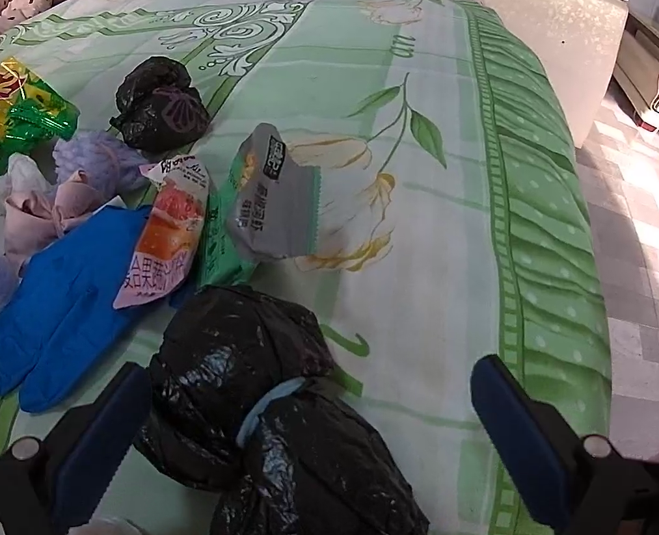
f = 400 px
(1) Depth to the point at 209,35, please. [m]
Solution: 0.428
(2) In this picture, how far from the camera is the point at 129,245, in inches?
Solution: 6.9
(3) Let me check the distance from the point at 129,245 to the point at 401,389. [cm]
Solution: 13.9
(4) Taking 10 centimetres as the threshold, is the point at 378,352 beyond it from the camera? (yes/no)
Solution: Yes.
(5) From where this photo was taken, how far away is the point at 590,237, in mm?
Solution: 243
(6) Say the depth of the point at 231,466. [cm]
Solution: 10.8
